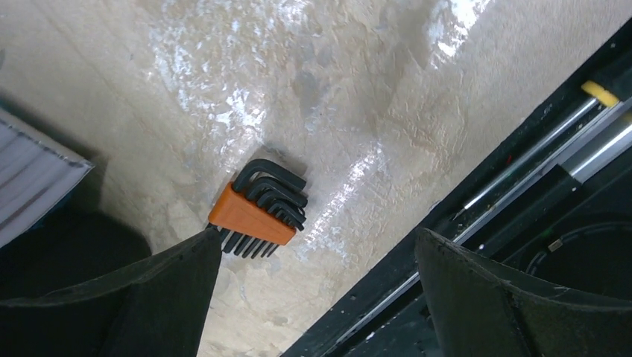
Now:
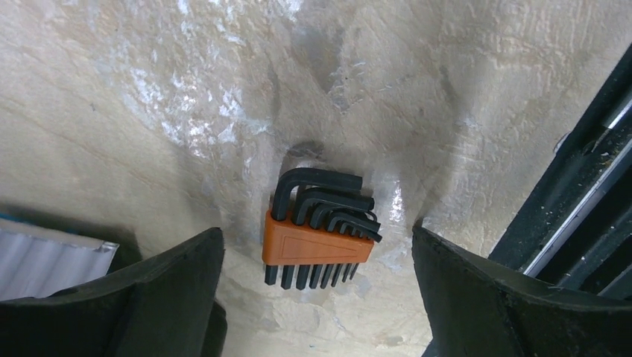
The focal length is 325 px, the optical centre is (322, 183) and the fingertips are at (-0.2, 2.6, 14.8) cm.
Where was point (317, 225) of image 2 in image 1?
[261, 205]
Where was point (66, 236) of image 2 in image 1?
[52, 142]
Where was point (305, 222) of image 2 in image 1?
[253, 199]
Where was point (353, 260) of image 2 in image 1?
[276, 241]
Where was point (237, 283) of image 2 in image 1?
[174, 232]
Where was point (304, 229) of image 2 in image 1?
[251, 204]
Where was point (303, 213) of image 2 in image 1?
[255, 192]
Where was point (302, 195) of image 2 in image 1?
[260, 179]
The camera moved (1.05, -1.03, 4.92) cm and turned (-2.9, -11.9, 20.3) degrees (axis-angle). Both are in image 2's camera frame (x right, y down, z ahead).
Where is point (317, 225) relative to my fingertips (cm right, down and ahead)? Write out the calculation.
In image 1: (261, 205)
Lens distortion: small
With the camera's turn undone = (261, 205) rotated by (2.9, 11.9, -20.3) degrees = (336, 196)
Disparity in y = 196 - 225 = -29 px
Pixels from centre = 196 - 183 = 13 px
Depth = (focal length * move down - pixels from centre * move ahead) / disparity = (325 * (-1.03) - 13 * 4.92) / (-29) = (-334.75 - 63.96) / (-29) = -398.71 / (-29) = 13.7 cm
Right of the camera = (x - centre x) * depth / focal length = (317 - 322) * 13.7 / 325 = -0.2 cm
Down from the camera = (y - centre y) * depth / focal length = (225 - 183) * 13.7 / 325 = 1.8 cm
Offset = (right, down, depth) - fingertips = (-0.2, 1.8, 13.7) - (-0.2, 2.6, 14.8) = (0.0, -0.8, -1.1) cm
Between the fingers? maybe
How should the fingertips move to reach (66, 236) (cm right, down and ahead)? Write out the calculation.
In image 1: (52, 142)
Lens distortion: small
With the camera's turn undone = (52, 142) rotated by (2.9, 11.9, -20.3) degrees = (149, 205)
Disparity in x = 149 - 66 = 83 px
Pixels from centre = 149 - 322 = -173 px
Depth = (focal length * move right - pixels from centre * move ahead) / disparity = (325 * 1.05 - (-173) * 4.92) / 83 = (341.25 - (-851.16)) / 83 = 1192.41 / 83 = 14.4 cm
Right of the camera ~ -11.5 cm
Down from the camera ~ 2.4 cm
Offset = (right, down, depth) - fingertips = (-11.5, 2.4, 14.4) - (-0.2, 2.6, 14.8) = (-11.3, -0.2, -0.4) cm
Between the fingers? no
